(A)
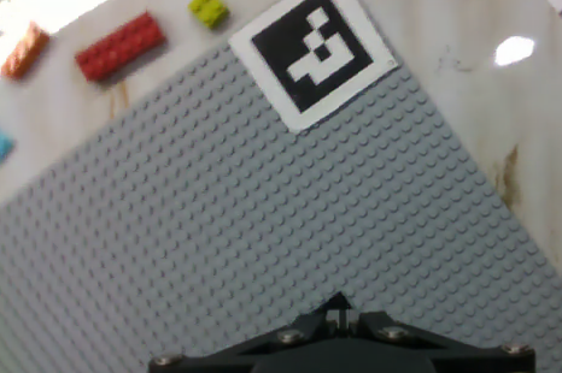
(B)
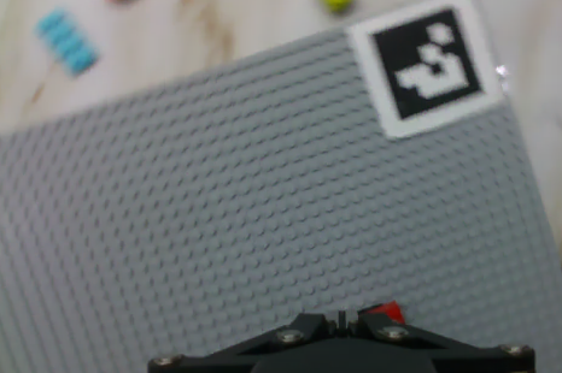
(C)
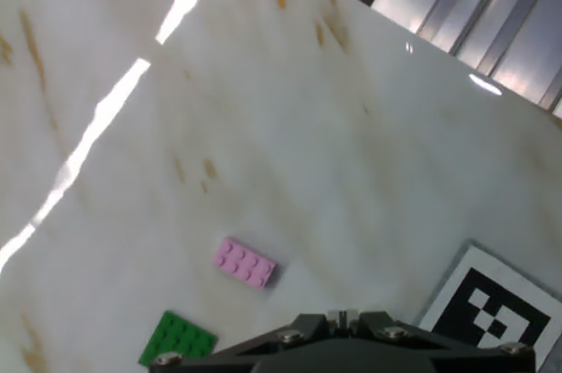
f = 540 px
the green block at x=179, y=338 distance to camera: 299 millimeters
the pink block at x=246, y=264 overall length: 31 millimeters
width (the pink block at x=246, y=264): 17 millimeters
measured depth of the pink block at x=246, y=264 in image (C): 294 millimeters
